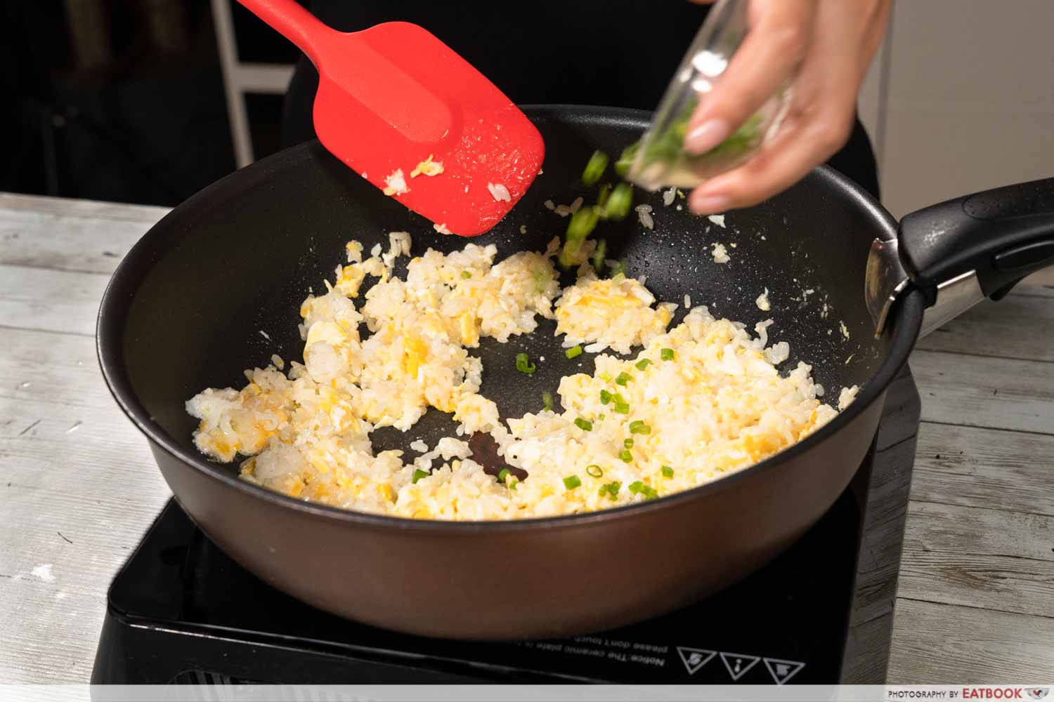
<question>Estimate the camera's range to the black cooktop. (in centimeters) Number only.</question>
<answer>53.4</answer>
